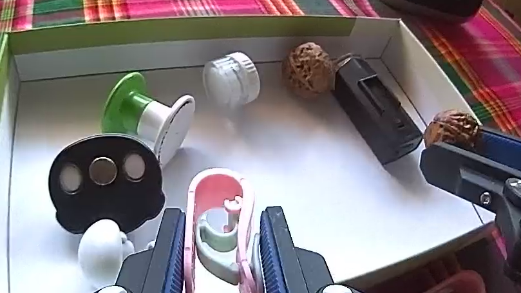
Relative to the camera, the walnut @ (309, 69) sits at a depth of 0.21 m.
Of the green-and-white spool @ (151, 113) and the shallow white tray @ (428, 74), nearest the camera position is the green-and-white spool.
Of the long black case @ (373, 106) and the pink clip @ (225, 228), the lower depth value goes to the pink clip.
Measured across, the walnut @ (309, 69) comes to 0.03 m.
